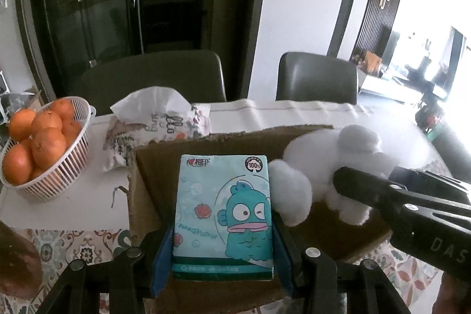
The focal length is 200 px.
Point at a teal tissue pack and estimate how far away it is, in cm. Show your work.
Position in the image: (224, 224)
Opposite edges: (175, 218), (271, 218)
Apparent span = 271 - 175 = 96 px
Physical span ≈ 5.0 cm
Distance = focal length × physical span / apparent span = 200 × 5.0 / 96 = 10.4 cm
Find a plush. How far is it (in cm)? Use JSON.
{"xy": [300, 178], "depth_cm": 11.8}
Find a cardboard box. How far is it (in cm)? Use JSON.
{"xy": [185, 300], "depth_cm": 21.0}
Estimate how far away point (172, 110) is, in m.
0.324
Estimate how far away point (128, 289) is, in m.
0.054
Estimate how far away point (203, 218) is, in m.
0.100
